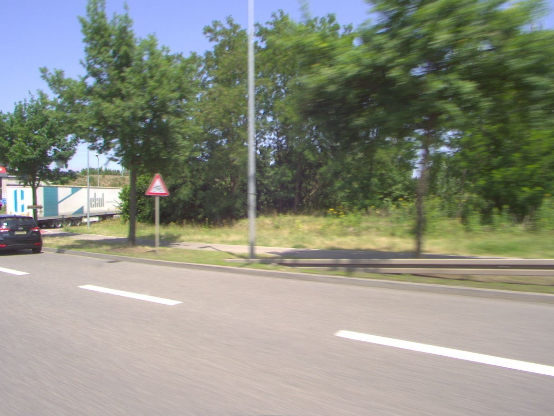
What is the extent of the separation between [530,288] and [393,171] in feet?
59.7

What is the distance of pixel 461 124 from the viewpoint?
765 cm

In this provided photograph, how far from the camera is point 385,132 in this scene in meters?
7.84

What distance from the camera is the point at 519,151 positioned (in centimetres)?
1434

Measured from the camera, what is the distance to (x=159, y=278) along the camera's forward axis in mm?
8310

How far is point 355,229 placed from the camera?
17.1 metres

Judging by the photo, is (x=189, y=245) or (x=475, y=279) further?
(x=189, y=245)

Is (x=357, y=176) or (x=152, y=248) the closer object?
(x=152, y=248)

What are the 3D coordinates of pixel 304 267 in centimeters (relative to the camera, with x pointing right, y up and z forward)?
(71, -148, 888)

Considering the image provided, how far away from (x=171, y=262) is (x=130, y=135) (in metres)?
5.12

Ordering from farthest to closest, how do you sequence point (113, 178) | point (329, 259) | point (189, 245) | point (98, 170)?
point (98, 170) > point (113, 178) > point (189, 245) > point (329, 259)

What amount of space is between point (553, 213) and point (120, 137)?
17.0 m

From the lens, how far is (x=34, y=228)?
525 inches

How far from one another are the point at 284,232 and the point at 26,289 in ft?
41.5

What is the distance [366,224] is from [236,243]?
7.56 meters

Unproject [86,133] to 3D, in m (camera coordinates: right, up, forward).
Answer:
(-6.93, 2.59, 12.26)

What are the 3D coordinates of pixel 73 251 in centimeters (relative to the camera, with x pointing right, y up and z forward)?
(-838, -172, 1374)

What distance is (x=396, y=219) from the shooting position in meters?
17.9

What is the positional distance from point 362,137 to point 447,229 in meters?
8.01

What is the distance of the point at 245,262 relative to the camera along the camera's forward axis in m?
9.81

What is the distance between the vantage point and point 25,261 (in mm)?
11330

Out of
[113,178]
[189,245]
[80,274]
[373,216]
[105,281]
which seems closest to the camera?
[105,281]

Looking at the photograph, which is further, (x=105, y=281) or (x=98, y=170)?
(x=98, y=170)
